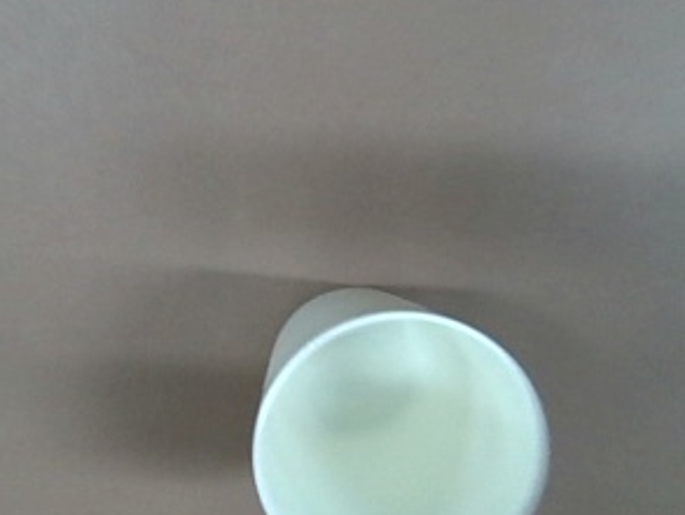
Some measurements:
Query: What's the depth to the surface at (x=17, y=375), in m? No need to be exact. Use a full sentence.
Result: In camera coordinates, the surface at (x=17, y=375) has a depth of 0.31 m.
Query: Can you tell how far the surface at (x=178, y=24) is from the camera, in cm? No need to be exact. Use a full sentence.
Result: The surface at (x=178, y=24) appears at a camera distance of 30 cm.
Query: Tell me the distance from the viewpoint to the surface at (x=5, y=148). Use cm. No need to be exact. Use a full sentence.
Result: The surface at (x=5, y=148) has a depth from the camera of 29 cm.
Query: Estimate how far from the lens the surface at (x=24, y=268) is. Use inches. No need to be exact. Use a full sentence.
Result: The distance between the lens and the surface at (x=24, y=268) is 12 in.
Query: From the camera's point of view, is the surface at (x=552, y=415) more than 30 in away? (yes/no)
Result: no
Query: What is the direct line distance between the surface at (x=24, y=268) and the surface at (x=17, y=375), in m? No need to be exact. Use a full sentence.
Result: The segment joining the surface at (x=24, y=268) and the surface at (x=17, y=375) has a length of 0.04 m.
